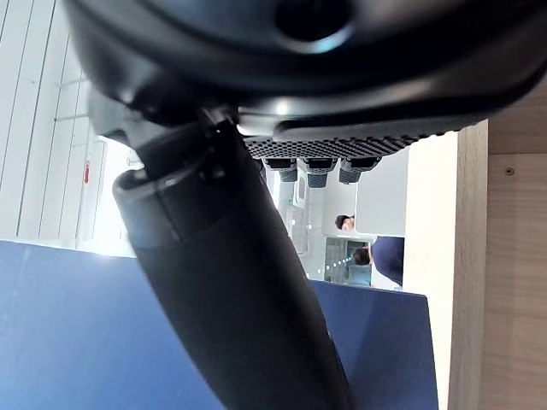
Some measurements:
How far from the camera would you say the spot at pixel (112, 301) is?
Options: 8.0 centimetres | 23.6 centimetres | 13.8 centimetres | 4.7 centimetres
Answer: 13.8 centimetres
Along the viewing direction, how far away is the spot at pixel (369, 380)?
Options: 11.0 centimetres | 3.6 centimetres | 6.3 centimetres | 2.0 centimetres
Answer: 11.0 centimetres
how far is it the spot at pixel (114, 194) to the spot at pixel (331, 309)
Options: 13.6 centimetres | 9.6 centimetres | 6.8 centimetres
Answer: 9.6 centimetres
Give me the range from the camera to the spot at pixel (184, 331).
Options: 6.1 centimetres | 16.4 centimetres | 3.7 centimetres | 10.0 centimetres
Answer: 6.1 centimetres
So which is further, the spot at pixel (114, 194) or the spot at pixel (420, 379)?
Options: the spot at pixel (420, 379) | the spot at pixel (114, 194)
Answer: the spot at pixel (420, 379)
